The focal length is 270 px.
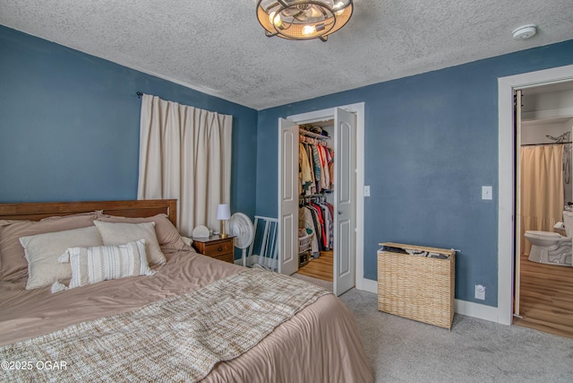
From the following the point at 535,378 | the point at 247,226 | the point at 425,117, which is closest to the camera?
the point at 535,378

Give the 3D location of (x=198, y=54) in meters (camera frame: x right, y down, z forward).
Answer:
(-0.80, -1.25, 2.45)

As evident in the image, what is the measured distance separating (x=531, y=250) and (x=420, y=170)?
3176 mm

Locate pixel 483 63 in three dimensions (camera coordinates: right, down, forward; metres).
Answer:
(1.87, -1.21, 2.54)

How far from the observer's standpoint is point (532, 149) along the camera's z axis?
15.6 feet

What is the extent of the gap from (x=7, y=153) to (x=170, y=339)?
2152 millimetres

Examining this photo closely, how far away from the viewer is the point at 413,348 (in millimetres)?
2082

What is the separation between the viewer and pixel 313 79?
3.03 metres

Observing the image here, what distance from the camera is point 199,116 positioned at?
3330 millimetres

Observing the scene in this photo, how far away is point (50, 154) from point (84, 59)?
0.91 m

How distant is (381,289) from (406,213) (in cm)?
87

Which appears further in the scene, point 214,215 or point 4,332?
point 214,215

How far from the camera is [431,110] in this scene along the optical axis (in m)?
2.82

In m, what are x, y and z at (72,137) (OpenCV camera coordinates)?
(-1.90, -0.48, 2.39)

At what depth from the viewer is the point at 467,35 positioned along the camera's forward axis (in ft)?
6.94

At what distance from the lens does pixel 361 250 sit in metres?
3.28

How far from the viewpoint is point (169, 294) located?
158 cm

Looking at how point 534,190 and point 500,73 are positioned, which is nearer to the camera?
point 500,73

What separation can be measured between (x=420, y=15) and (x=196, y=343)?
235cm

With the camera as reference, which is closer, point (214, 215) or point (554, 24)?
point (554, 24)

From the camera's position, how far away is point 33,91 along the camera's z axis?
86.0 inches

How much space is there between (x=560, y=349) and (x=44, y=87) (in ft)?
15.1

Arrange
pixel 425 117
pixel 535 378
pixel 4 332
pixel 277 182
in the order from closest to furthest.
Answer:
pixel 4 332, pixel 535 378, pixel 425 117, pixel 277 182
